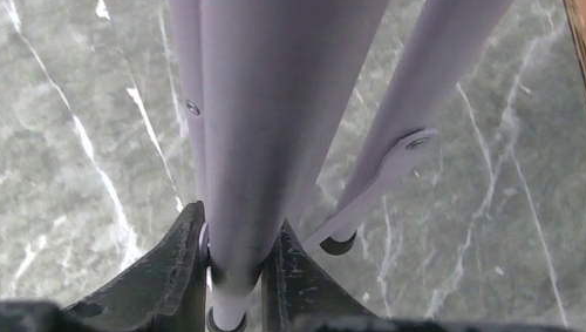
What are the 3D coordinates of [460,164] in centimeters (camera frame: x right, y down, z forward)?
(10.8, -0.1, 33.7)

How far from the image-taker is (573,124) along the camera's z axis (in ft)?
1.197

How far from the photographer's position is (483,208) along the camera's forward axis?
1.073ft

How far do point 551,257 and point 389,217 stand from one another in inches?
4.05

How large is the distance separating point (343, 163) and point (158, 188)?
117 mm

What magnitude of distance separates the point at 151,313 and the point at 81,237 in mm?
232

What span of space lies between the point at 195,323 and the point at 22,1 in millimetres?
334

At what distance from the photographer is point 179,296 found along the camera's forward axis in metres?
0.082

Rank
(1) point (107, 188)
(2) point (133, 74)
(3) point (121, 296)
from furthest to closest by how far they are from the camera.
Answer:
(2) point (133, 74), (1) point (107, 188), (3) point (121, 296)

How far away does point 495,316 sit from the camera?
0.983 feet

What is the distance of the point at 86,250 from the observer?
27.9 centimetres

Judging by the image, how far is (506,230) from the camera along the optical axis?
32.3 cm

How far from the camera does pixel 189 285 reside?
0.089 metres

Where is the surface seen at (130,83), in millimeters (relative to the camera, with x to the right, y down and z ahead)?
(-107, -54, 326)

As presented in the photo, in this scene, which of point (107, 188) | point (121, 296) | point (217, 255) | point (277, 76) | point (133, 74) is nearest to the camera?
point (277, 76)

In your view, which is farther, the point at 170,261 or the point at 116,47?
the point at 116,47

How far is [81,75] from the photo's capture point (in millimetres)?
323

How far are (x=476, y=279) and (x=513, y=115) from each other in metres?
0.124

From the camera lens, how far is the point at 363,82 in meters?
0.354

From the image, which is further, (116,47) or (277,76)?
(116,47)

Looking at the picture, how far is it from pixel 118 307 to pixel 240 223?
1.01 inches

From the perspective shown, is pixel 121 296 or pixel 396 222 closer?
pixel 121 296

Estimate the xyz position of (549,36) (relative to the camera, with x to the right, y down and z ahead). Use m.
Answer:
(0.195, -0.099, 0.396)
